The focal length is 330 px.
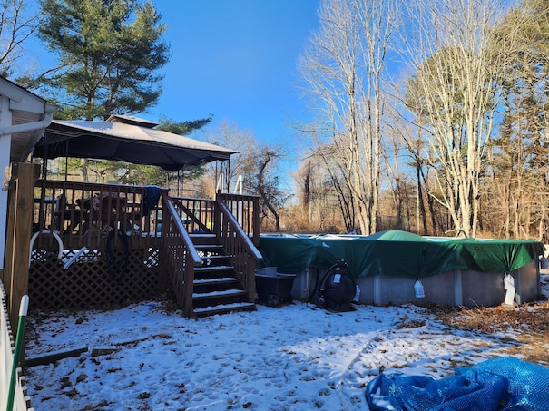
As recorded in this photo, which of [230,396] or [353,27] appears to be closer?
[230,396]

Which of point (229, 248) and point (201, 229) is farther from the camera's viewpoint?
point (201, 229)

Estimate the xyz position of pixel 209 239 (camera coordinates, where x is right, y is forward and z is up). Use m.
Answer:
(-1.32, 6.77, -0.68)

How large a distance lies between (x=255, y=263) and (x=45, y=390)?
3.48 meters

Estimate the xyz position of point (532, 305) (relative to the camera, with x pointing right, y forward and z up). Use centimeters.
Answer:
(520, 668, -201)

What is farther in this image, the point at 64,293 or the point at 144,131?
the point at 144,131

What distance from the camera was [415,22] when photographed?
48.4 feet

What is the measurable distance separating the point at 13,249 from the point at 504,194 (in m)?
19.0

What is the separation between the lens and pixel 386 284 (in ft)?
21.4

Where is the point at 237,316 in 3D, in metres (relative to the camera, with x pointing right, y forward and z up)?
(-0.57, 5.18, -1.72)

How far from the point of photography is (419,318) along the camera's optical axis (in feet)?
18.1

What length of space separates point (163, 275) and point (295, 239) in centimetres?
265

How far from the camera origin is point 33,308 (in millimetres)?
5222

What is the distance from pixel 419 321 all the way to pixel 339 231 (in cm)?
2215

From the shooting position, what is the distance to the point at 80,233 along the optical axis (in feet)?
18.5

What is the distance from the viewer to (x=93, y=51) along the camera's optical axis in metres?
14.6

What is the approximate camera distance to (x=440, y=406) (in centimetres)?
235

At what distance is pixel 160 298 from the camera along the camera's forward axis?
6.13 metres

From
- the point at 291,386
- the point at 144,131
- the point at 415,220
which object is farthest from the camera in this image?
the point at 415,220

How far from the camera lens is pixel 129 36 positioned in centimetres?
1502

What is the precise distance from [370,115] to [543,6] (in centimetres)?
818

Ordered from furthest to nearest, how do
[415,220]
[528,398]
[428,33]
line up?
1. [415,220]
2. [428,33]
3. [528,398]

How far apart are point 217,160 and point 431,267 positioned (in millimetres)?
5289
